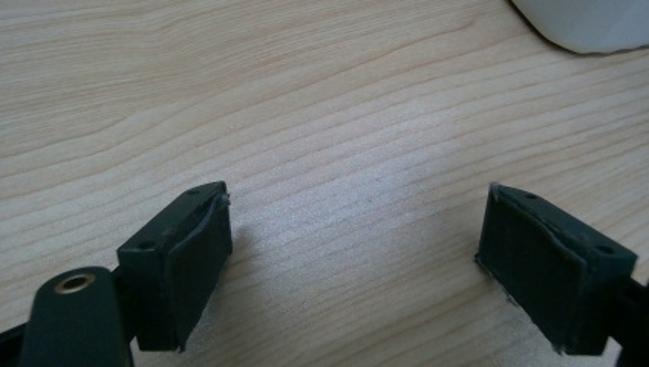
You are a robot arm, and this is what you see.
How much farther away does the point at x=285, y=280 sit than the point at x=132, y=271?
4.5 centimetres
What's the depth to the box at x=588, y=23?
14.3 centimetres
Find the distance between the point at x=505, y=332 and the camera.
10.1 centimetres
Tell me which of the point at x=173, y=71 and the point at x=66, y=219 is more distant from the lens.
The point at x=173, y=71
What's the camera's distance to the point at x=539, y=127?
13.6 centimetres
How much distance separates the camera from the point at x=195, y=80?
13.8 centimetres
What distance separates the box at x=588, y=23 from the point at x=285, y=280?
16.6 centimetres
